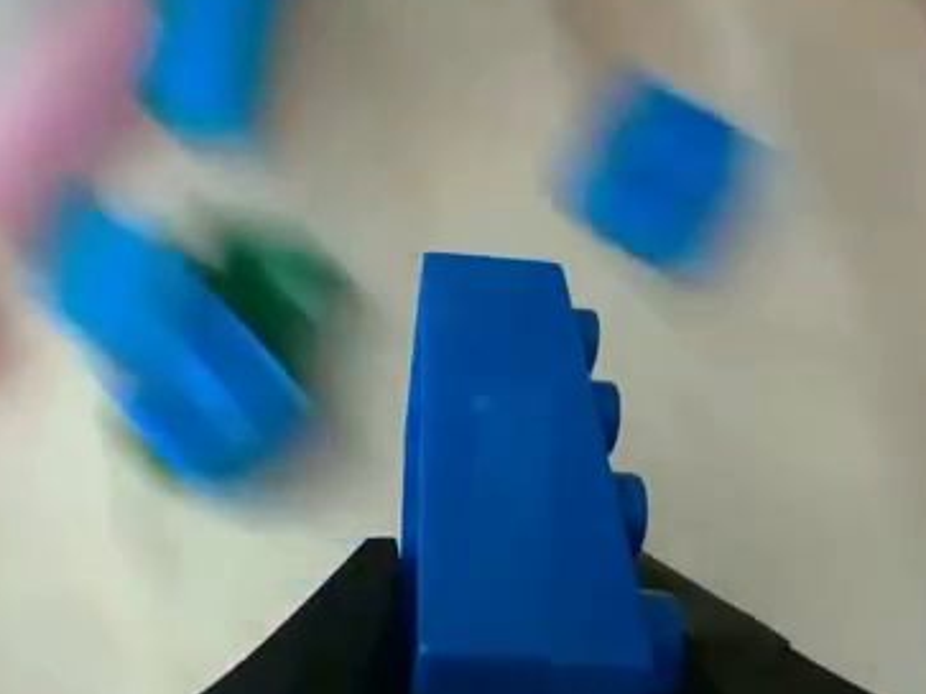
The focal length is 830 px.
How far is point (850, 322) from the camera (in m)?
0.197
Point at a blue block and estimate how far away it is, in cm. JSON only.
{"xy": [531, 677], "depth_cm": 6.6}
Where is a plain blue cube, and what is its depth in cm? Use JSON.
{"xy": [661, 162], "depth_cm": 18.6}
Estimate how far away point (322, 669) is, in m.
0.069
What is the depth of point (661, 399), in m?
0.201
